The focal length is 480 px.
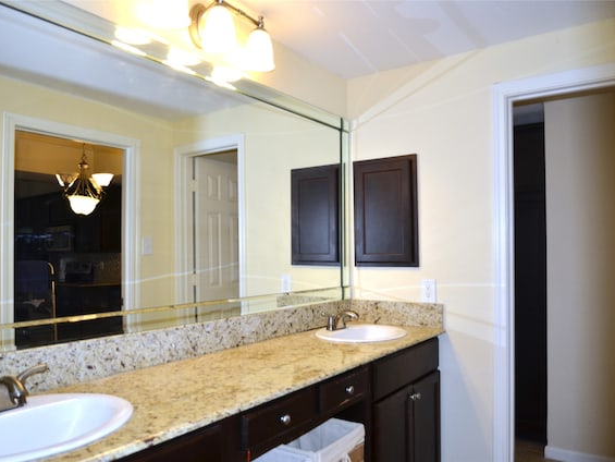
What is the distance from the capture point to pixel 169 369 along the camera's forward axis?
62.7 inches

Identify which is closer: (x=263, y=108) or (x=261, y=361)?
(x=261, y=361)

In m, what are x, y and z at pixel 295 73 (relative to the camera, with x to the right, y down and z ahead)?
(-0.06, -0.78, 2.38)

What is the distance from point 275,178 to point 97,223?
1113mm

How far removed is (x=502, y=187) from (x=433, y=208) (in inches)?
13.6

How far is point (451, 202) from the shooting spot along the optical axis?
2467mm

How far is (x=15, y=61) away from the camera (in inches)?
52.3

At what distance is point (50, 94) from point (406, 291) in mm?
1893

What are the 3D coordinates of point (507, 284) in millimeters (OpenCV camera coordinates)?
(956, 258, 2322)

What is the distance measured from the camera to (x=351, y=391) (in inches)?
69.5

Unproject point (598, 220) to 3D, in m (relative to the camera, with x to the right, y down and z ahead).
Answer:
(1.74, -0.06, 2.93)

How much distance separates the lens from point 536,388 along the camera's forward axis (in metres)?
3.36

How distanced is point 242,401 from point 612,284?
2.54 meters

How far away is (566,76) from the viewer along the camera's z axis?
2217mm

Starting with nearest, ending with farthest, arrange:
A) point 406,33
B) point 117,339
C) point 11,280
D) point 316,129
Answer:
point 11,280 → point 117,339 → point 406,33 → point 316,129

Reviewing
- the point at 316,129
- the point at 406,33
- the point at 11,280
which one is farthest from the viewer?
the point at 316,129

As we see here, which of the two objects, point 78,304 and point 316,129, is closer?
point 78,304

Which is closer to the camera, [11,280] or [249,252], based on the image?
[11,280]

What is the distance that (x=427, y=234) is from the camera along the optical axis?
8.28 feet

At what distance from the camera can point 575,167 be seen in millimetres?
2986

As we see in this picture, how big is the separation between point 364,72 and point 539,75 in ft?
2.91

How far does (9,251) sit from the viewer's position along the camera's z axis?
50.9 inches

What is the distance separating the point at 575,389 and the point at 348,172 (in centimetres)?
190
